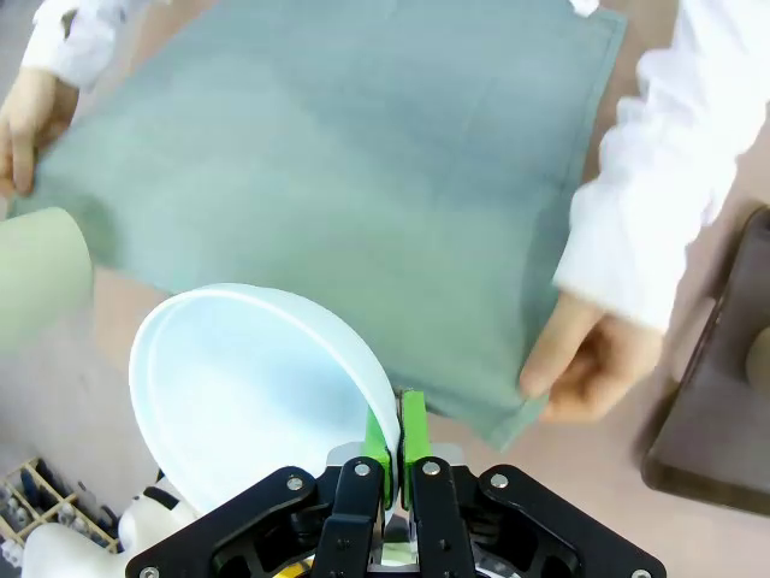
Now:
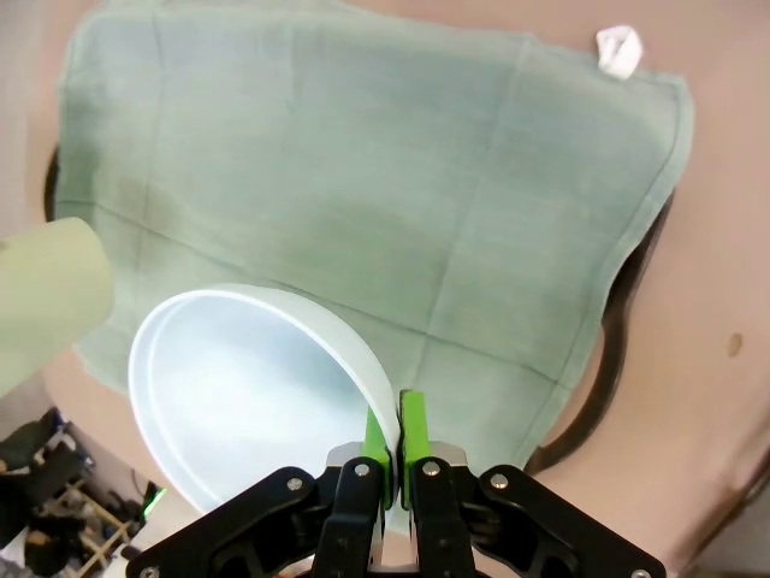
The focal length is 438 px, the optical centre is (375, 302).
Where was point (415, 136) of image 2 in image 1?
[444, 116]
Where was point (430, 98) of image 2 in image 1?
[453, 94]
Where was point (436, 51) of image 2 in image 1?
[458, 66]
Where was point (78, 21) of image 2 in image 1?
[188, 24]
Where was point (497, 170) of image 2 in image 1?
[493, 136]
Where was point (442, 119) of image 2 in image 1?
[460, 106]
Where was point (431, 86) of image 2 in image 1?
[454, 86]
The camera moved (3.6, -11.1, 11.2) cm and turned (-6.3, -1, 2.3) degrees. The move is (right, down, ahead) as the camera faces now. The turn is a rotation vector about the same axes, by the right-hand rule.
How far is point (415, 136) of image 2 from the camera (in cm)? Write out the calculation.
Same point in image 1: (444, 116)
Lens distortion: too large to triangulate
Depth by eye ~ 21.1 cm
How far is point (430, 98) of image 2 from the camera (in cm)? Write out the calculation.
Same point in image 1: (453, 94)
Lens distortion: too large to triangulate
Depth by eye ~ 19.9 cm
